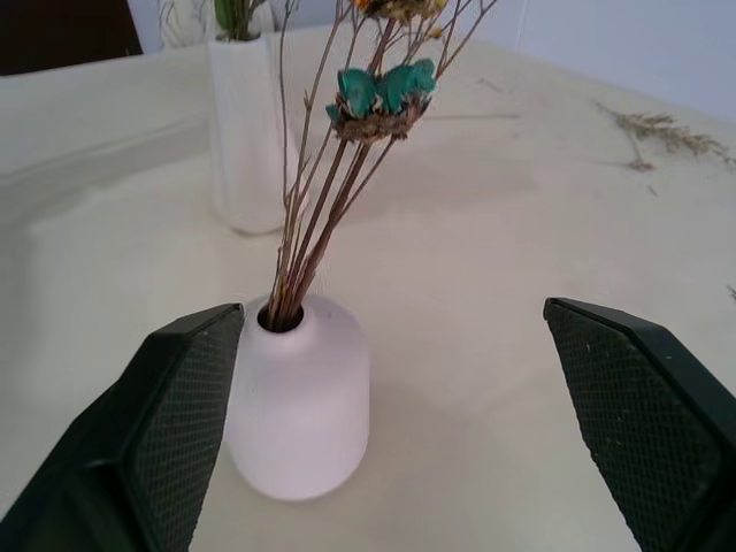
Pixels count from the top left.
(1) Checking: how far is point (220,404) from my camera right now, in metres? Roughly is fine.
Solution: Depth: 0.09 metres.
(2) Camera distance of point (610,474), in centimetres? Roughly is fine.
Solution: Close to 8 centimetres.
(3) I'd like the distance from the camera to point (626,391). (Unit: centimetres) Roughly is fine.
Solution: Somewhere near 7 centimetres.
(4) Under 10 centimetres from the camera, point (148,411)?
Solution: Yes
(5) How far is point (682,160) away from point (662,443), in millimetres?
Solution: Estimated: 534 millimetres.
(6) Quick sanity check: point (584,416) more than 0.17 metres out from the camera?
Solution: No
